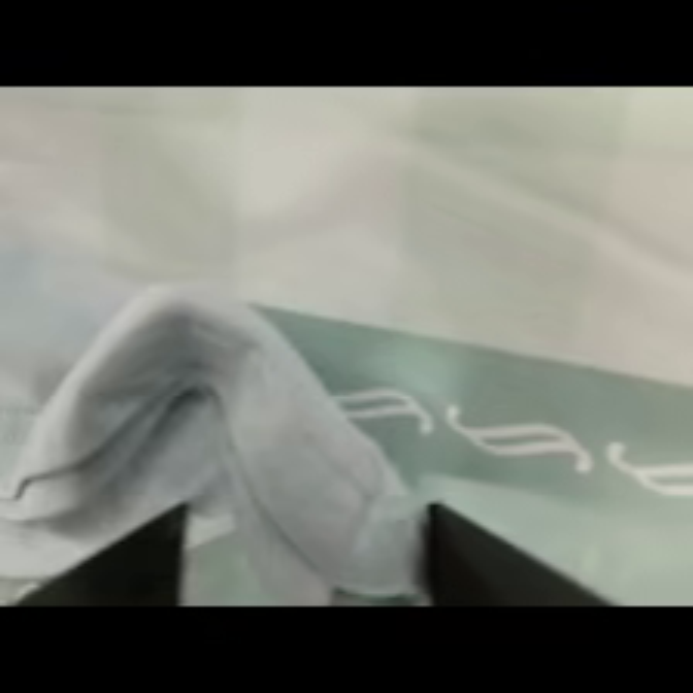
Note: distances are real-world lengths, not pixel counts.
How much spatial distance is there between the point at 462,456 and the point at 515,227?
5.9 centimetres

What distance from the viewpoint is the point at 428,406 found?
180 mm

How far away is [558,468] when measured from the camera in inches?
6.77

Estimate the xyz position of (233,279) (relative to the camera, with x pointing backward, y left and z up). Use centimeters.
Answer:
(-19.0, 1.8, 2.8)

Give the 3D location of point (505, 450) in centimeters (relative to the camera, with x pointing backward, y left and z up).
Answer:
(-17.6, -5.1, -1.6)

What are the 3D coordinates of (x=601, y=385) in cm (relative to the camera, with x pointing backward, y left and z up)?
(-16.1, -6.8, 0.0)

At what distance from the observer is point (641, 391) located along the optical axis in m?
0.158

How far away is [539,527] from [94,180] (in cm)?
15.1

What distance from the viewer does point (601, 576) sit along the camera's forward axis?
17.7cm

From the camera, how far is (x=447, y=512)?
0.607 feet

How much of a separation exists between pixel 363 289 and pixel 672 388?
7.3 cm

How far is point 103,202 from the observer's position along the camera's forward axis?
19.9cm

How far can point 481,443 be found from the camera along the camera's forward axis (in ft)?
0.584

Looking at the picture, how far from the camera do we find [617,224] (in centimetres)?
14.8

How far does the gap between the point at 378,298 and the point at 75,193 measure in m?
0.094

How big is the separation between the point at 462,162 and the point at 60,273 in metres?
0.123

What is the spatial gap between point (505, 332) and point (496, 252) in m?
0.019

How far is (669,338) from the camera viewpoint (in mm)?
152
